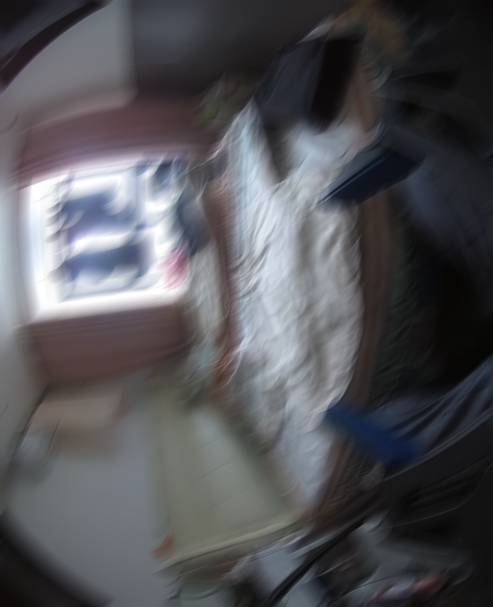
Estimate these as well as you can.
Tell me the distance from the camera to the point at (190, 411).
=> 1536 millimeters
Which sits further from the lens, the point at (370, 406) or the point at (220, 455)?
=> the point at (220, 455)
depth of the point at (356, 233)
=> 409 millimeters
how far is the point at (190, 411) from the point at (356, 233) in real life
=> 1582 millimeters
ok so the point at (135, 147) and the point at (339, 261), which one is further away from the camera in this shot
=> the point at (135, 147)
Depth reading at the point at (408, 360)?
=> 495 millimeters
